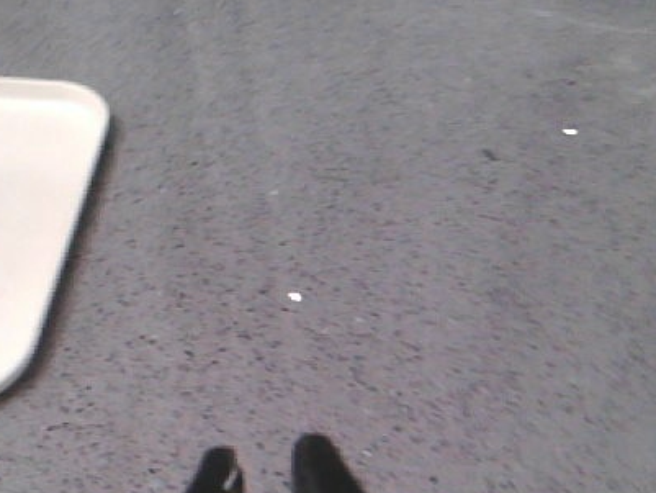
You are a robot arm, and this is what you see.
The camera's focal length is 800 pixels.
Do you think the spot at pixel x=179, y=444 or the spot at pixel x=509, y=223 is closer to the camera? the spot at pixel x=179, y=444
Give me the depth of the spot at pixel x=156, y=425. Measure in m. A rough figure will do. 0.31 metres
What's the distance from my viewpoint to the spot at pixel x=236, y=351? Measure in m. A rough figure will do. 0.34 metres
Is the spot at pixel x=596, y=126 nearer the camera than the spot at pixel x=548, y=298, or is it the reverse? the spot at pixel x=548, y=298
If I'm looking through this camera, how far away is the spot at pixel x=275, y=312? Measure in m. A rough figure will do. 0.36 metres
